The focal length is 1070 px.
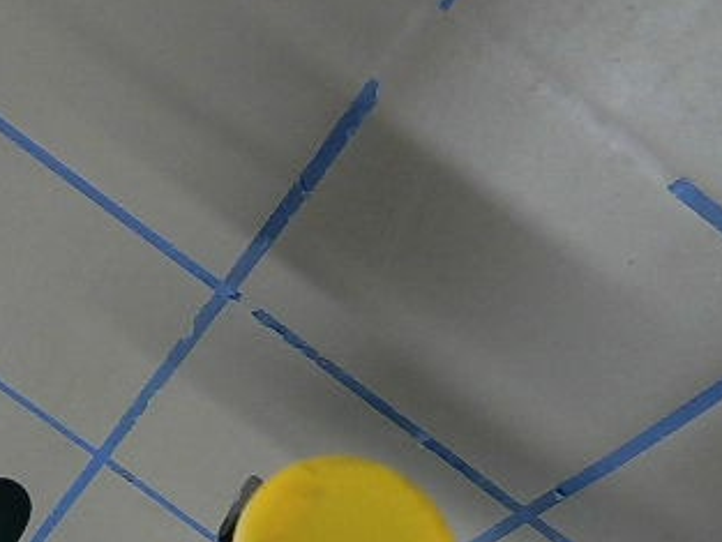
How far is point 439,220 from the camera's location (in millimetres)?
581

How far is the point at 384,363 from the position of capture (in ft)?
2.156

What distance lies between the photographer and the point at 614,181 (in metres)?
0.532

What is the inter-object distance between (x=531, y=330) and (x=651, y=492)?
0.420 feet

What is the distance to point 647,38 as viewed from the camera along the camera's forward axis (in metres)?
0.488

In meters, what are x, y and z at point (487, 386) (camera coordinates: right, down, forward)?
(0.074, 0.068, 0.637)

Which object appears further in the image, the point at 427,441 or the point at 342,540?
the point at 427,441

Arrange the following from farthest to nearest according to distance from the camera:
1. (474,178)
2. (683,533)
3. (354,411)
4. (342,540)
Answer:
(354,411), (683,533), (474,178), (342,540)

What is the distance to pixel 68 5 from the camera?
58.5 cm

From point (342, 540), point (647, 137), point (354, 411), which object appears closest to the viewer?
point (342, 540)

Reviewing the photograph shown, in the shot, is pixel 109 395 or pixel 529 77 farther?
pixel 109 395

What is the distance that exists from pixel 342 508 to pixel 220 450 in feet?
1.851

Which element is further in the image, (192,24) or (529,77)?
(192,24)

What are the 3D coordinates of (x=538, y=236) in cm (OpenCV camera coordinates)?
(9.0, -1.7, 56.5)

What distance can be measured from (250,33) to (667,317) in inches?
10.14

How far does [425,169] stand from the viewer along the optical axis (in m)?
0.566

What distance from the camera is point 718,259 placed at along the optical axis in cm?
53.7

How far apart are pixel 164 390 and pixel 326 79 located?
291mm

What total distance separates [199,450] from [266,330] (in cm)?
14.8

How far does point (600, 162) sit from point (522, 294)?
3.63 inches

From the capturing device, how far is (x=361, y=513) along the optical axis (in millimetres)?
215

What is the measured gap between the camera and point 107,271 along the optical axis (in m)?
0.697

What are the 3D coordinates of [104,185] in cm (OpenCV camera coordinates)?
(-15.7, -5.3, 65.3)
